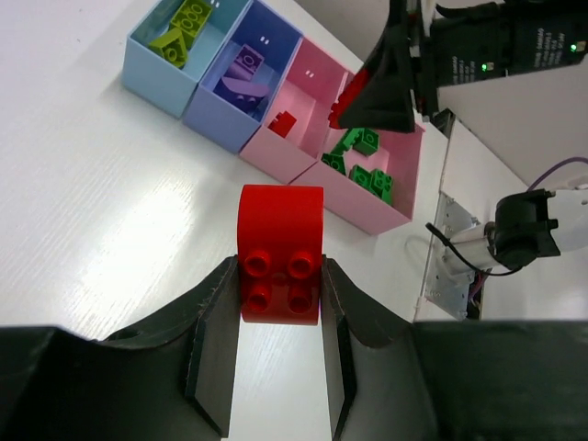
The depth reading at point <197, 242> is three hundred eighty millimetres.
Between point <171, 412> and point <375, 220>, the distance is four hundred thirty-two millimetres.
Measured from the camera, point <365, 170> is five hundred twenty-two millimetres away.
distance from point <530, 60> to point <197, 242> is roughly three hundred thirty-eight millimetres
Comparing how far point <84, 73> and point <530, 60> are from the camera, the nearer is point <530, 60>.
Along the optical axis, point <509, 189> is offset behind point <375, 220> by two hundred seventy-one millimetres.
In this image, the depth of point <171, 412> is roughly sixty-four millimetres.
